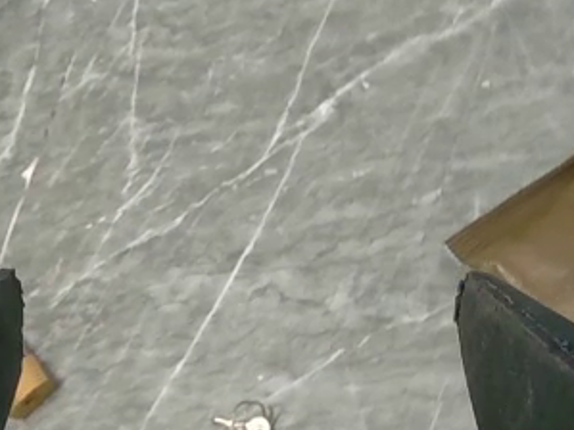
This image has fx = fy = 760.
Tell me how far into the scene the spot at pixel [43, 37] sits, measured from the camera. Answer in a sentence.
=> The spot at pixel [43, 37] is at a depth of 66.2 cm.
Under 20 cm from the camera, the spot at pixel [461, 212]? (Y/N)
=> N
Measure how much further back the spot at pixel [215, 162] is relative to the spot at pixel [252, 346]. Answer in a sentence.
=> Along the viewing axis, the spot at pixel [215, 162] lies beyond the spot at pixel [252, 346] by 8.7 cm.
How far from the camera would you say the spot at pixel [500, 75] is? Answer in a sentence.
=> The distance from the camera to the spot at pixel [500, 75] is 45.5 cm.
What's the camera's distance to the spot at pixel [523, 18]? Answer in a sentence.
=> From the viewpoint of this photo, the spot at pixel [523, 18] is 47.3 cm away.
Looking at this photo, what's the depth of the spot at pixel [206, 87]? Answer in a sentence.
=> As far as I can tell, the spot at pixel [206, 87] is 54.4 cm from the camera.
